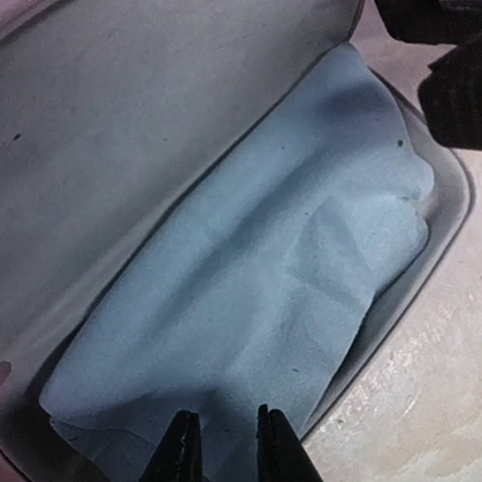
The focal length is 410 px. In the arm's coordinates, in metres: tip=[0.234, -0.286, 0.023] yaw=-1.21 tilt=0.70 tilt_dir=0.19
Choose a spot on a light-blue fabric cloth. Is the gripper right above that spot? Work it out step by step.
Light-blue fabric cloth: pixel (235, 315)
Going straight down, the gripper lands at: (226, 421)
Gap right in the image ~ 0.002 m
Gap up in the image ~ 0.028 m
Image right, in the arm's axes = (cos(yaw), sin(yaw)) = (cos(-1.21), sin(-1.21)) = (0.353, -0.936)
Image up, in the arm's axes = (-sin(yaw), cos(yaw)) = (0.936, 0.353)
Move = gap right * image right + gap up * image up = 0.002 * (0.353, -0.936) + 0.028 * (0.936, 0.353) = (0.027, 0.008) m
Target = tip + move = (0.234, -0.286) + (0.027, 0.008) = (0.261, -0.278) m
Distance to move = sqrt(0.027**2 + 0.008**2) = 0.028 m
Lined up (within 0.02 m)? 0.028 >= 0.02, so no
